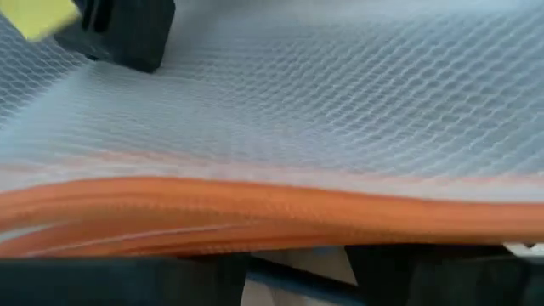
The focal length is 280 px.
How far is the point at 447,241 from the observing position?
6.4 cm

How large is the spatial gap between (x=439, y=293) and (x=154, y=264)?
0.052 metres

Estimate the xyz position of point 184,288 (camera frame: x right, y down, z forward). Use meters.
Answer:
(-0.013, 0.020, 0.040)

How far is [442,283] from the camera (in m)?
0.052

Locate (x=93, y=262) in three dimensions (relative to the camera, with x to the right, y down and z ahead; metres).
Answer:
(-0.023, 0.014, 0.035)

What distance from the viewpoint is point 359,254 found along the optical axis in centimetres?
8.4

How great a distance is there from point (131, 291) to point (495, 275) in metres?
0.051

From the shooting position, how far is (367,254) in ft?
0.263

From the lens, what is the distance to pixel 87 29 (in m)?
0.101

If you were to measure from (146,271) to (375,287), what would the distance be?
6.5cm

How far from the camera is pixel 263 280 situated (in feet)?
0.439

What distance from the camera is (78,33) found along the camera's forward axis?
4.08 inches

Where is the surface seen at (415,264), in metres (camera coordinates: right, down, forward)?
(0.031, 0.024, 0.059)

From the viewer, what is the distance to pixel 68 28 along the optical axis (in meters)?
0.105

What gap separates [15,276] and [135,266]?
0.015 meters

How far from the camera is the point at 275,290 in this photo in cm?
13.2
